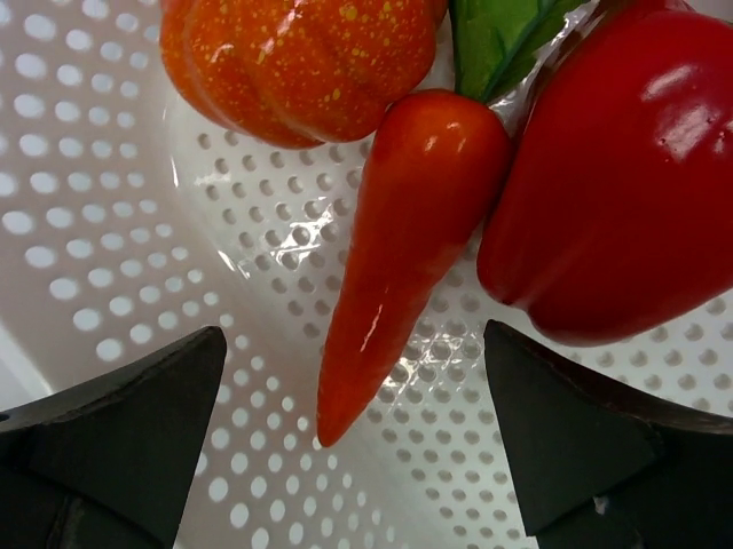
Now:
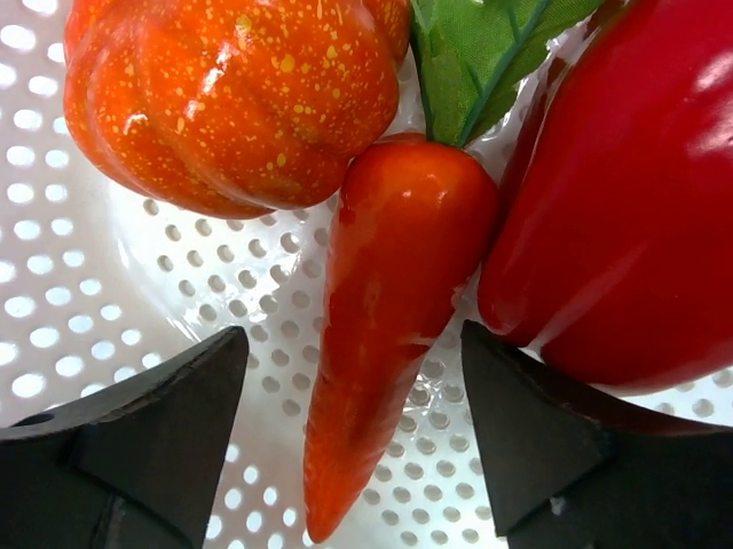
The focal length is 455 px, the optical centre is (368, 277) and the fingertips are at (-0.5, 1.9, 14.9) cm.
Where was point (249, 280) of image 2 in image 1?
[285, 213]
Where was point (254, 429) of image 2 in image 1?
[278, 345]
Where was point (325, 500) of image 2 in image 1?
[336, 408]
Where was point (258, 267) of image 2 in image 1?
[294, 201]
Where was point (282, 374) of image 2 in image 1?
[306, 300]
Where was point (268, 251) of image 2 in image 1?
[304, 188]
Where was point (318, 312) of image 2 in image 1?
[344, 246]
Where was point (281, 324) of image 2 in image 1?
[309, 255]
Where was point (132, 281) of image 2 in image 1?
[183, 205]
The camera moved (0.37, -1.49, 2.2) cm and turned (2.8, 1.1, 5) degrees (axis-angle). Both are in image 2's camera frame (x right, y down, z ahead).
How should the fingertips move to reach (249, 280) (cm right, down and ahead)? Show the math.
Same point in image 1: (285, 213)
Lens distortion: small
With the camera's turn undone = (285, 213) rotated by (-2.8, -1.1, -5) degrees = (272, 243)
Parallax in y = 243 - 280 = -37 px
Pixels from centre = 243 - 277 = -34 px
Depth = (focal length · move down - pixels from centre · move ahead) / parallax = (455 · (-1.49) - (-34) · 2.2) / (-37) = (-677.95 - (-74.8)) / (-37) = -603.15 / (-37) = 16.3 cm
Right of the camera = (x - centre x) · depth / focal length = (249 - 368) · 16.3 / 455 = -4.3 cm
Down from the camera = (y - centre y) · depth / focal length = (280 - 277) · 16.3 / 455 = 0.1 cm
Offset = (right, down, depth) - fingertips = (-4.3, 0.1, 16.3) - (-0.5, 1.9, 14.9) = (-3.8, -1.8, 1.4) cm
Between the fingers? no
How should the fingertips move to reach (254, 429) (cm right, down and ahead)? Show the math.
Same point in image 1: (278, 345)
Lens distortion: small
With the camera's turn undone = (278, 345) rotated by (-2.8, -1.1, -5) degrees = (275, 376)
Parallax in y = 376 - 429 = -53 px
Pixels from centre = 376 - 277 = 99 px
Depth = (focal length · move down - pixels from centre · move ahead) / parallax = (455 · (-1.49) - 99 · 2.2) / (-53) = (-677.95 - 217.8) / (-53) = -895.75 / (-53) = 16.9 cm
Right of the camera = (x - centre x) · depth / focal length = (254 - 368) · 16.9 / 455 = -4.2 cm
Down from the camera = (y - centre y) · depth / focal length = (429 - 277) · 16.9 / 455 = 5.6 cm
Offset = (right, down, depth) - fingertips = (-4.2, 5.6, 16.9) - (-0.5, 1.9, 14.9) = (-3.7, 3.7, 2.0) cm
Between the fingers? no
